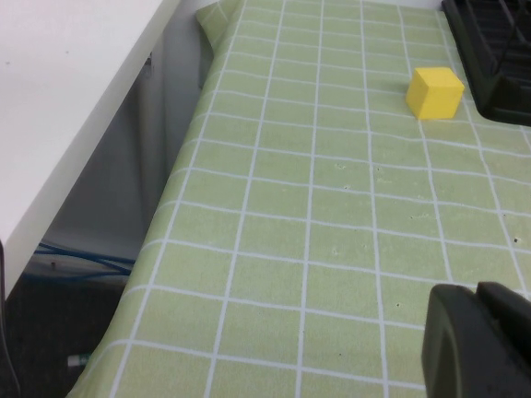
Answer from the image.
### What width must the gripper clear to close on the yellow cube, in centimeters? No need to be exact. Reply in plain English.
A grasp on the yellow cube requires a jaw opening of about 5 cm.

